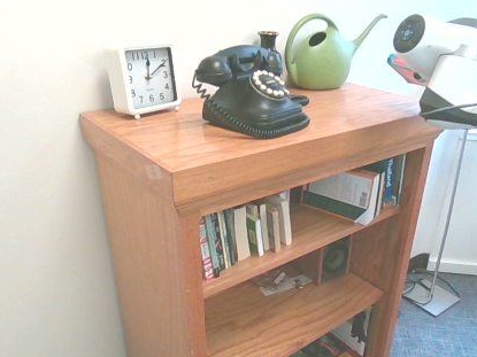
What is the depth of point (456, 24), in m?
0.779
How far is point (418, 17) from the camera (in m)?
0.786
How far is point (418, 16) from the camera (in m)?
0.787
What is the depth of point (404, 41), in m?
0.801
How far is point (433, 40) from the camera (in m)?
0.775
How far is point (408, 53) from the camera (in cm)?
79.8
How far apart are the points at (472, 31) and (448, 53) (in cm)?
4.7
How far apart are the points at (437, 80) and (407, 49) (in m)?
0.074
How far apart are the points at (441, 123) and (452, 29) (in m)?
0.153
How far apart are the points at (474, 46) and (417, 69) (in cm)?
11.3
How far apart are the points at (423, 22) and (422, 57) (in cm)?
5.8
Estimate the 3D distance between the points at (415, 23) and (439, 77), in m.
0.101
